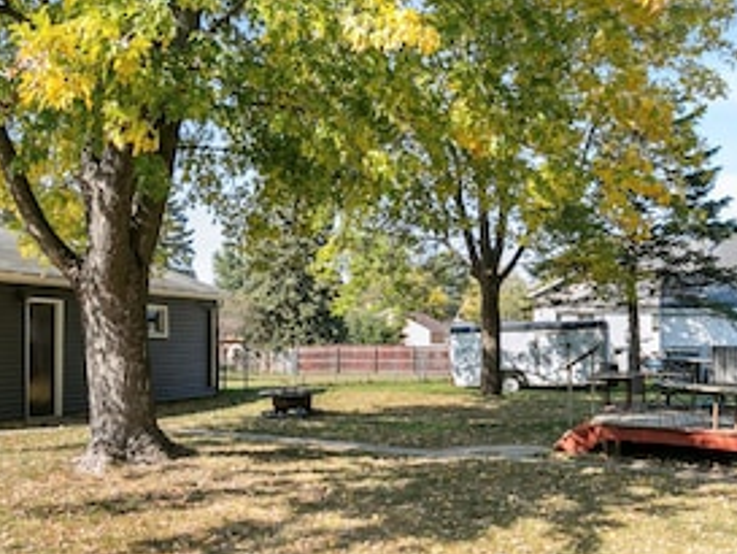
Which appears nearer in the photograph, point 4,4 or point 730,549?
point 730,549

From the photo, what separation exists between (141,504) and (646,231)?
1747 cm

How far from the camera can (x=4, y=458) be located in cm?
1068

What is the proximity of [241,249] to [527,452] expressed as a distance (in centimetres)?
561

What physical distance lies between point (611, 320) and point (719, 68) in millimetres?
16278

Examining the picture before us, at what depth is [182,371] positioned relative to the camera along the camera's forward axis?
2242 centimetres

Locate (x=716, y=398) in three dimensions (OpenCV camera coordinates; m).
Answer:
(4.27, 1.53, 11.22)

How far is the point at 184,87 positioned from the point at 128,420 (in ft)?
13.8

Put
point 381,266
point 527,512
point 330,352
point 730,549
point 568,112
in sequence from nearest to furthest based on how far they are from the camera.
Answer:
point 730,549
point 527,512
point 568,112
point 381,266
point 330,352

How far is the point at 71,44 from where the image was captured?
19.9 ft

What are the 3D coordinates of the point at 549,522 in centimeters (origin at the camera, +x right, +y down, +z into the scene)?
(150, 206, 741)

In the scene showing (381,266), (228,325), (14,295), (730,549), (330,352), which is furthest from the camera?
(228,325)

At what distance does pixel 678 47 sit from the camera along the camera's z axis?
69.9ft

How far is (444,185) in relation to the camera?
436 inches

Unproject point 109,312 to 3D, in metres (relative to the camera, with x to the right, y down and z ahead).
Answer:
(-2.86, 0.40, 9.74)

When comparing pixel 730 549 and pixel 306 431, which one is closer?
pixel 730 549

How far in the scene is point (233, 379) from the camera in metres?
33.3

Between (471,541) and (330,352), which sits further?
(330,352)

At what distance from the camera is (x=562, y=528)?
7234 mm

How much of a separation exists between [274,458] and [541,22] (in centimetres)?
580

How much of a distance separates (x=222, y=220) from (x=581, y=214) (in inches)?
407

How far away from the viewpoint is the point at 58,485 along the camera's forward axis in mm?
8713

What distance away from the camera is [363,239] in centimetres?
2212
